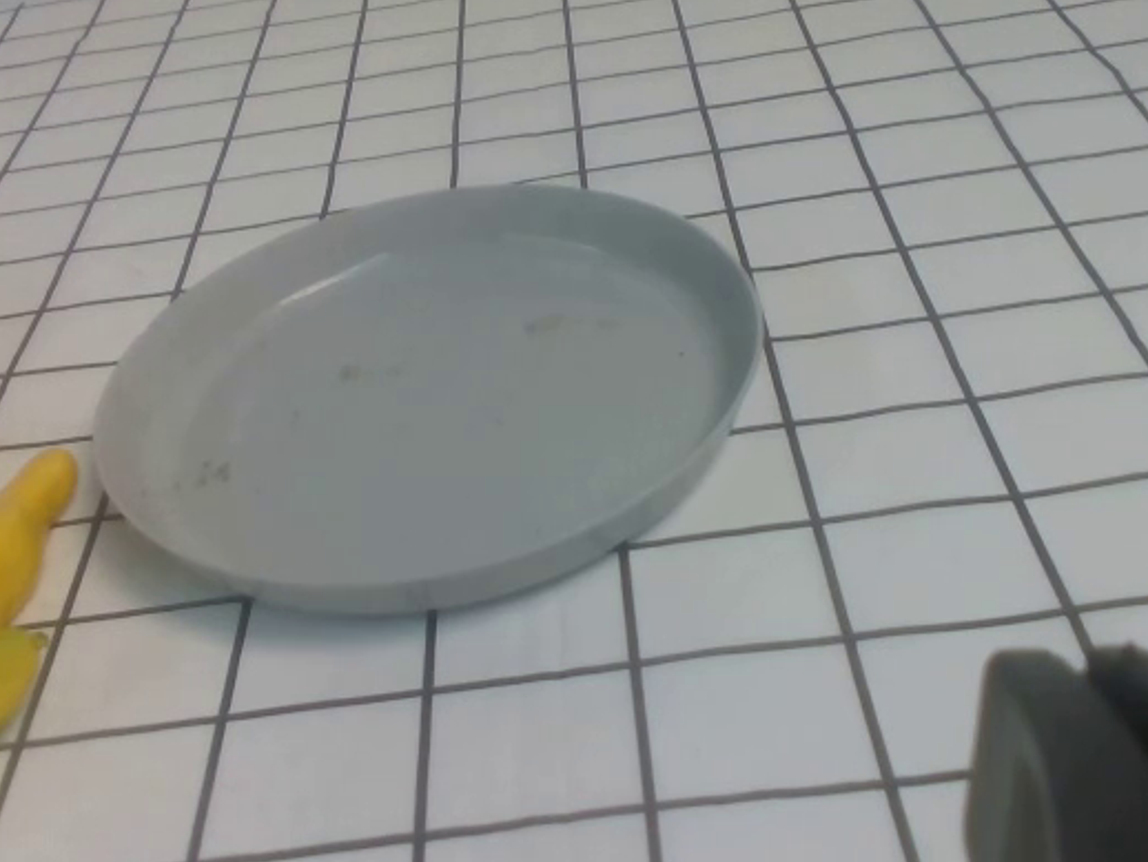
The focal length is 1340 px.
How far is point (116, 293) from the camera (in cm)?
47.8
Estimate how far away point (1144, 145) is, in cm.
45.8
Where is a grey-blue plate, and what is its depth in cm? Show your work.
Pixel: (437, 397)
Edges: (100, 472), (758, 331)
Span in pixels = √((758 − 100)² + (472 − 331)²) = 673 px
Physical span ≈ 18.6 cm
Distance = focal length × physical span ÷ span in pixels = 1340 × 18.6 ÷ 673 = 37.0 cm
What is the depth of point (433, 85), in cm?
58.1
